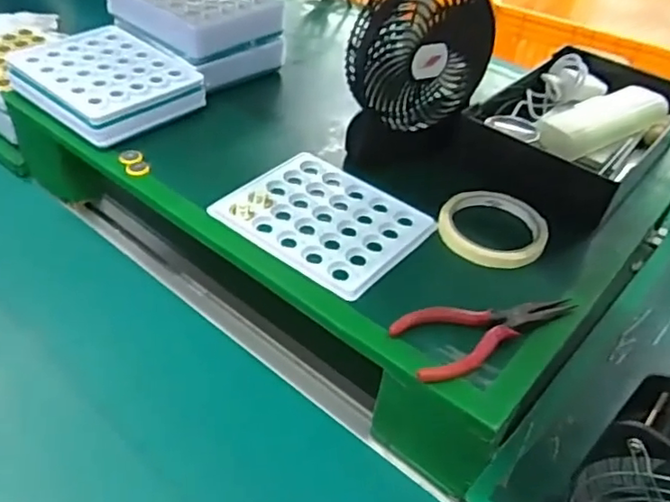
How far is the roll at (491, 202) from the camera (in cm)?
53.2
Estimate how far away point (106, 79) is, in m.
0.604
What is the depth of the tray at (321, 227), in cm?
52.6
